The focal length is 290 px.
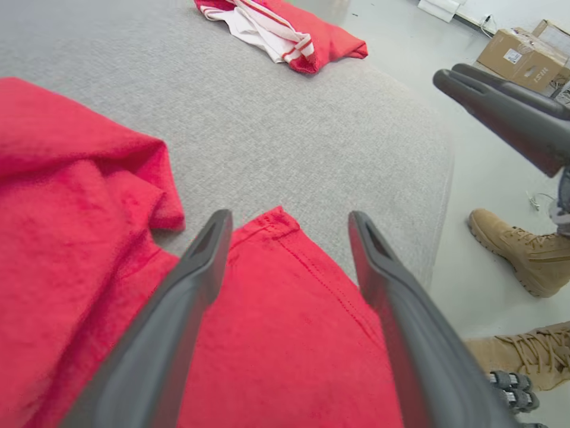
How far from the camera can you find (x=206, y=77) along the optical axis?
26.1cm

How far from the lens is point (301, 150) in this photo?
24.4 cm

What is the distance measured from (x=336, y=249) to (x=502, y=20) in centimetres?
355.1

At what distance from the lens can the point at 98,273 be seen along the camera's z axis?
101 mm

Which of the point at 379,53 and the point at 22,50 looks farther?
the point at 379,53

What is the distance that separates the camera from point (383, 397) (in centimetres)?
14.8

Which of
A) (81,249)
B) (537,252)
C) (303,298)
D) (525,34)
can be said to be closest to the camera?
(81,249)

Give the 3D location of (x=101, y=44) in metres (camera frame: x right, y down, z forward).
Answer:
(-0.165, -0.152, 0.245)

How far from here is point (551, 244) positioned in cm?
65.7

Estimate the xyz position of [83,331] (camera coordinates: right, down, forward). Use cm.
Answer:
(-7.0, 4.1, 9.9)

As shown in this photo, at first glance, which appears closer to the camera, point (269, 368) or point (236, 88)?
point (269, 368)

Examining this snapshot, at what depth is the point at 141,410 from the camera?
0.171ft

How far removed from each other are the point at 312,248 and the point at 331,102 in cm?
19.6

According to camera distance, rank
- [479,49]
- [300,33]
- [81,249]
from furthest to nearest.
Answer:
[479,49] → [300,33] → [81,249]

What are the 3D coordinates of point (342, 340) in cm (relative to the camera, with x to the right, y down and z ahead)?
(3.1, 6.9, 15.9)

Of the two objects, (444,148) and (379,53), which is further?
(379,53)

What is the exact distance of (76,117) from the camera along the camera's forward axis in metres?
0.121

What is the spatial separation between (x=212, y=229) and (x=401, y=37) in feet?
7.816

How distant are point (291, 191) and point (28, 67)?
21.7 centimetres

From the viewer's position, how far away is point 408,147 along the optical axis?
32.4 cm

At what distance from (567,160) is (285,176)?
15.9 cm

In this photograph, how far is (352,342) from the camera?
0.525 ft

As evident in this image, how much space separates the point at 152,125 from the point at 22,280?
141mm
